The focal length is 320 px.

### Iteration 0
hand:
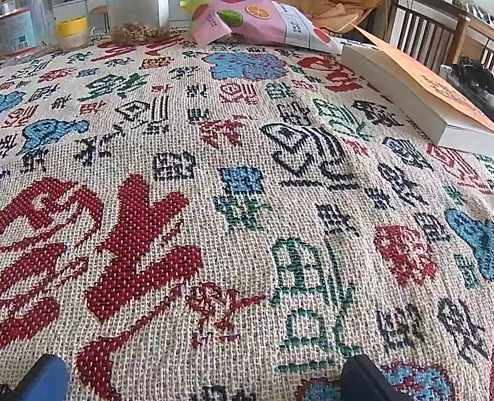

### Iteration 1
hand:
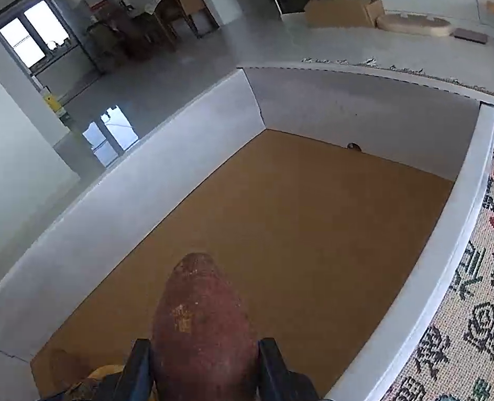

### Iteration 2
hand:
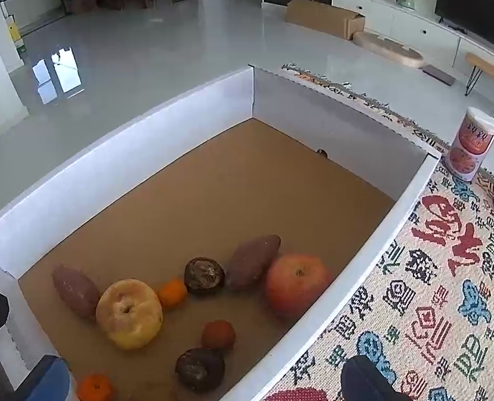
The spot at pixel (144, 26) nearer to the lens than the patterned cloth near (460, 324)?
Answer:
no
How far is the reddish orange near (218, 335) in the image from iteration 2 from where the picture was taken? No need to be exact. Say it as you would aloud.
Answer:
two hundred seventy millimetres
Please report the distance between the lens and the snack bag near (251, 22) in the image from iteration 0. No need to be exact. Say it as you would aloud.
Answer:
three hundred fifty-five millimetres
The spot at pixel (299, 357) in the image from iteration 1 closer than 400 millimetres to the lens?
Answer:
yes
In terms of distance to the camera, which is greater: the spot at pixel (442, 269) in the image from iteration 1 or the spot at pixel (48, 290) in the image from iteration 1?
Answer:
the spot at pixel (48, 290) in the image from iteration 1
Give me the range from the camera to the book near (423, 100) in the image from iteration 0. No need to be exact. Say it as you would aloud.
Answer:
two hundred fifty-eight millimetres
